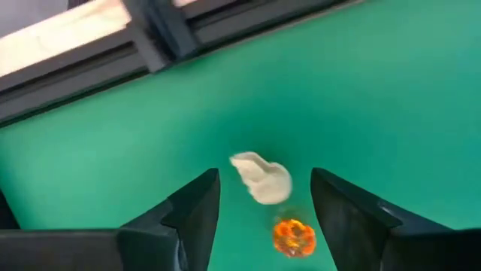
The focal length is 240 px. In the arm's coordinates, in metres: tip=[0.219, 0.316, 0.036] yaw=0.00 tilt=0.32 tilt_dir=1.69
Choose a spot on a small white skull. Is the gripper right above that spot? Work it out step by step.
Small white skull: pixel (261, 178)
Where the gripper would land: (264, 177)
Error right in the image: about -0.001 m
Error up in the image: about -0.001 m
Image right, in the arm's axes = (cos(yaw), sin(yaw)) = (cos(0.00), sin(0.00)) = (1.000, 0.000)
Image up, in the arm's axes = (-sin(yaw), cos(yaw)) = (0.000, 1.000)
Move = error right * image right + error up * image up = -0.001 * (1.000, 0.000) + (-0.001) * (0.000, 1.000) = (-0.001, -0.001) m
New position = tip + move = (0.219, 0.316) + (-0.001, -0.001) = (0.218, 0.315) m
Distance to move = sqrt((-0.001)^2 + (-0.001)^2) = 0.001 m
Lined up (within 0.02 m)? 0.001 < 0.02, so yes
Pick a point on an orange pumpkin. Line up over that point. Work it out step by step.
Orange pumpkin: pixel (292, 236)
Where the gripper would land: (264, 177)
Error right in the image: about 0.015 m
Error up in the image: about -0.032 m
Image right, in the arm's axes = (cos(yaw), sin(yaw)) = (cos(0.00), sin(0.00)) = (1.000, 0.000)
Image up, in the arm's axes = (-sin(yaw), cos(yaw)) = (0.000, 1.000)
Move = error right * image right + error up * image up = 0.015 * (1.000, 0.000) + (-0.032) * (0.000, 1.000) = (0.015, -0.032) m
New position = tip + move = (0.219, 0.316) + (0.015, -0.032) = (0.234, 0.284) m
Distance to move = sqrt(0.015^2 + (-0.032)^2) = 0.035 m
Lined up already (within 0.02 m)? 0.035 >= 0.02, so no
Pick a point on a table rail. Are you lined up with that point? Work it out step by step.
Table rail: pixel (162, 30)
Where the gripper would land: (264, 177)
Error right in the image: about -0.039 m
Error up in the image: about 0.059 m
Image right, in the arm's axes = (cos(yaw), sin(yaw)) = (cos(0.00), sin(0.00)) = (1.000, 0.000)
Image up, in the arm's axes = (-sin(yaw), cos(yaw)) = (0.000, 1.000)
Move = error right * image right + error up * image up = -0.039 * (1.000, 0.000) + 0.059 * (0.000, 1.000) = (-0.039, 0.059) m
New position = tip + move = (0.219, 0.316) + (-0.039, 0.059) = (0.180, 0.375) m
Distance to move = sqrt((-0.039)^2 + 0.059^2) = 0.071 m
Lined up (within 0.02 m)? 0.071 >= 0.02, so no
